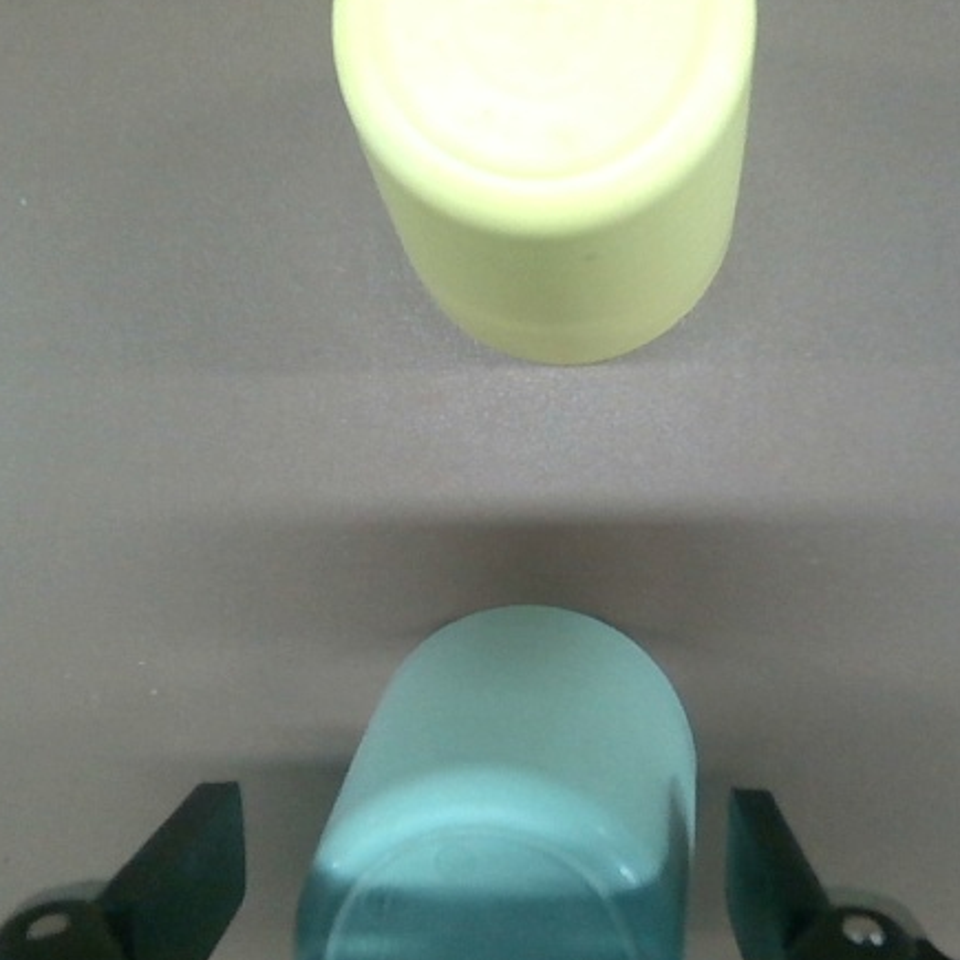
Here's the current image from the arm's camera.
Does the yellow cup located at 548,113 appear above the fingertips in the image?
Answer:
Yes.
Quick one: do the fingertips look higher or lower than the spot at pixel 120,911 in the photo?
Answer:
The fingertips are higher in the photo.
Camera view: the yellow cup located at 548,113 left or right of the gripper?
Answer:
For the yellow cup located at 548,113, it's right.
